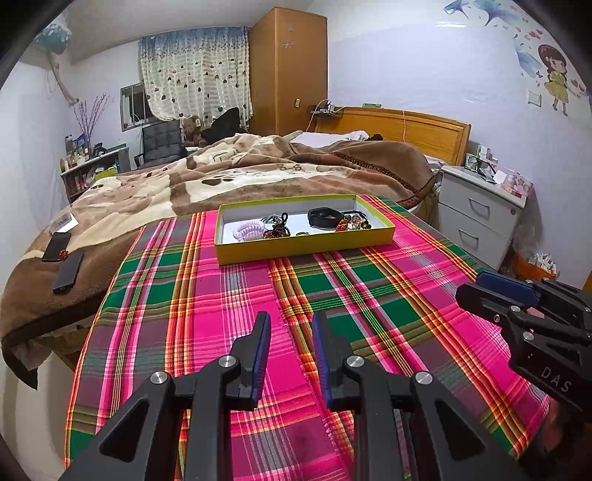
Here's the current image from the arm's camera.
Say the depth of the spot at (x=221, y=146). 51.2 in
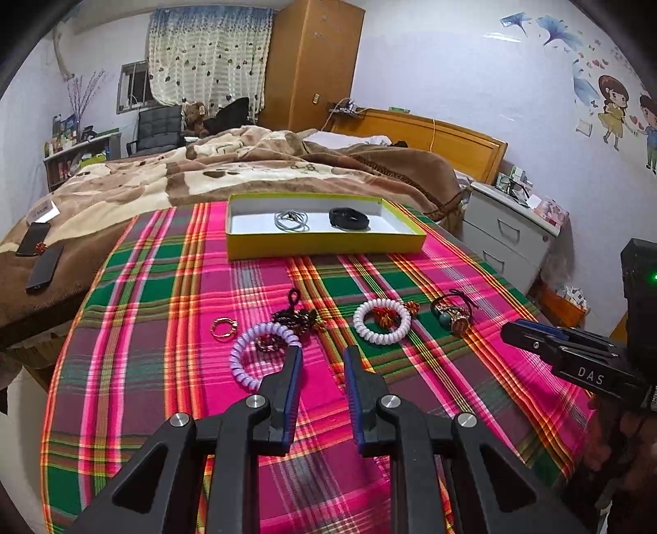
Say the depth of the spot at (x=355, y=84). 66.1 in
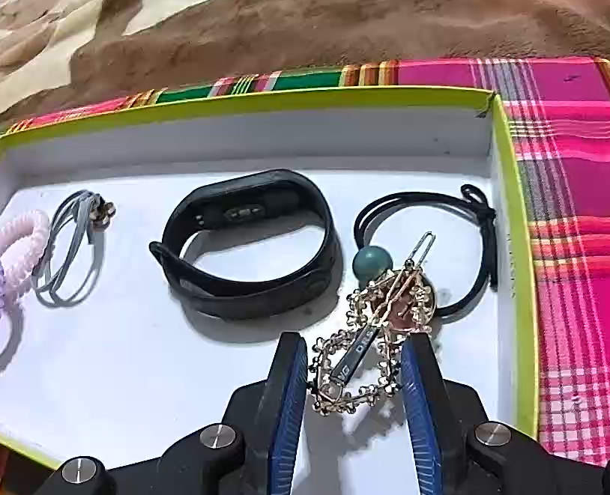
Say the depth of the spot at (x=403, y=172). 7.1 in
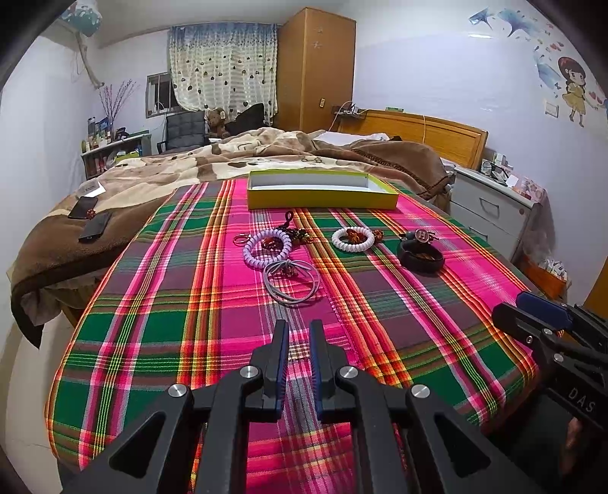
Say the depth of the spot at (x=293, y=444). 4.1 in
